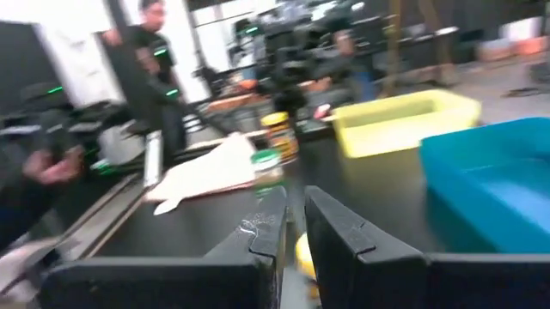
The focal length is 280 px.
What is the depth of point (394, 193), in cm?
42.5
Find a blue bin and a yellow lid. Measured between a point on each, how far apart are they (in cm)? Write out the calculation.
Blue bin: at (485, 162), depth ≈ 42.9 cm
Yellow lid: at (273, 118), depth ≈ 61.0 cm
Gap in the image plane ≈ 34.0 cm
Depth gap = 61.0 - 42.9 = 18.1 cm
Straight-line distance = √(gap in the image plane² + depth gap²) = √(34.0² + 18.1²) = 38.5 cm
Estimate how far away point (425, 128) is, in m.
0.54
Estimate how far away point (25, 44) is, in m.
2.33
